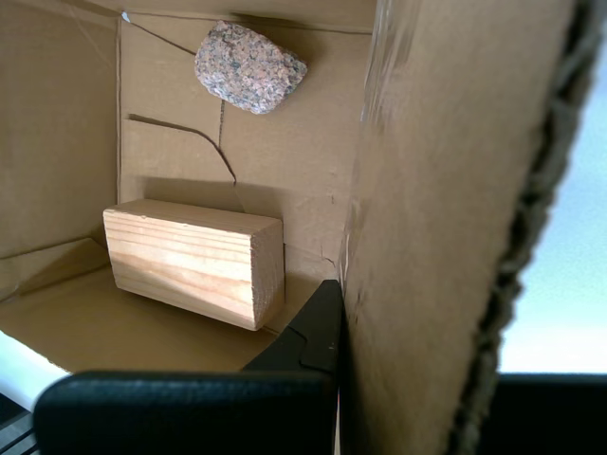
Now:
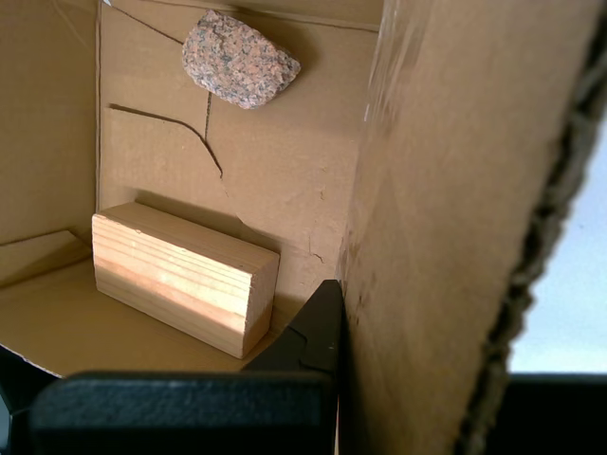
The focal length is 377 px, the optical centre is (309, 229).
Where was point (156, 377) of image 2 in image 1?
on the gripper
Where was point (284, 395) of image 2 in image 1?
on the gripper
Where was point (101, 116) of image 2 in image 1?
[121, 127]
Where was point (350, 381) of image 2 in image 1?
on the gripper
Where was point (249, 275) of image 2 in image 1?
moved
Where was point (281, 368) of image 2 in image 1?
on the gripper
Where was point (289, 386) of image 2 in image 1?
on the gripper
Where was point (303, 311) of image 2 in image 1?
on the gripper
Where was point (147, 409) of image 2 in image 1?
on the gripper
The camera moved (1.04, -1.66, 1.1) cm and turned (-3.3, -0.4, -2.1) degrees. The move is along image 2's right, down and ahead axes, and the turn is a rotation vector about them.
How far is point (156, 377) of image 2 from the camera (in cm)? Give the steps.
In image 1: it moves with the camera, so can't triangulate
Depth by eye ≈ 3.5 cm
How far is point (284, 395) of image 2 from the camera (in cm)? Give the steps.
In image 1: it moves with the camera, so can't triangulate
Depth by eye ≈ 3.5 cm
